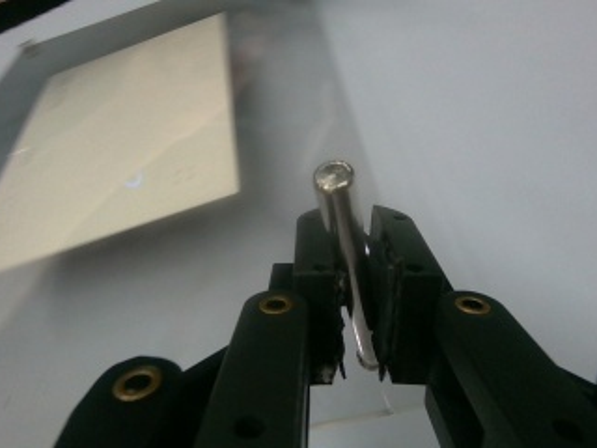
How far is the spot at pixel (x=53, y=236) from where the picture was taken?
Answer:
Roughly 235 mm.
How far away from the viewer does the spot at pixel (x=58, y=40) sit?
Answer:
Around 407 mm.
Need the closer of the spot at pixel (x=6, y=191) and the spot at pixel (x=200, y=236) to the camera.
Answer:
The spot at pixel (x=200, y=236), I think.
